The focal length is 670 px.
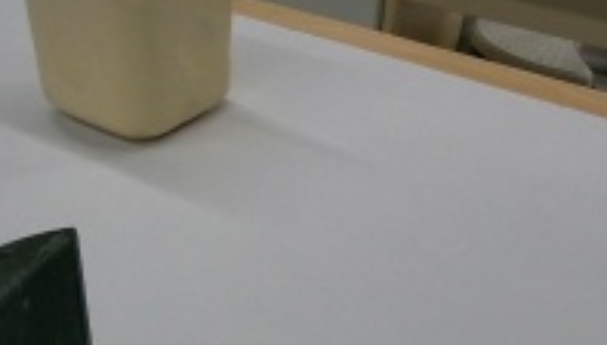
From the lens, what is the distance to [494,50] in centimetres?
193.9

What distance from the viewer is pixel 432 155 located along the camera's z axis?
35.5cm

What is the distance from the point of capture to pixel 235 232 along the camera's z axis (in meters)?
0.290

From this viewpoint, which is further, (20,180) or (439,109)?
(439,109)

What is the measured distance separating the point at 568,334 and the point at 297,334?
102mm

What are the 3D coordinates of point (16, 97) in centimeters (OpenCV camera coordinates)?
(-16.1, -4.2, 38.7)

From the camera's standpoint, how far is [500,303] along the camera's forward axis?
0.258 metres

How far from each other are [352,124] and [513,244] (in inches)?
4.95

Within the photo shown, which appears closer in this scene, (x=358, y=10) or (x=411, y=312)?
(x=411, y=312)

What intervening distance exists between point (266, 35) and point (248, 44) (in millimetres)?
24

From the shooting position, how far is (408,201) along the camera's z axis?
1.041ft

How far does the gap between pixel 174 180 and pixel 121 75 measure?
55mm

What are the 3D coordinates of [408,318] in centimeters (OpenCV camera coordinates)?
(4.0, 5.5, 24.9)

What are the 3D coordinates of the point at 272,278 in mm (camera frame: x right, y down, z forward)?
(-12, 42, 265)

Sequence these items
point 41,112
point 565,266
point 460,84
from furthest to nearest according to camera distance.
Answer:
point 460,84
point 41,112
point 565,266

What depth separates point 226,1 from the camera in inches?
13.75

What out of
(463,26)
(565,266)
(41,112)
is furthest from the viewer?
(463,26)

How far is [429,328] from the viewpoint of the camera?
9.65 inches

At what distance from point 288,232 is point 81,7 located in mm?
140

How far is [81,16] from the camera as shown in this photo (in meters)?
0.318

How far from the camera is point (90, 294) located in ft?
0.826

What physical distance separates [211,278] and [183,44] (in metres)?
0.127

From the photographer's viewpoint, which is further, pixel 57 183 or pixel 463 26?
pixel 463 26
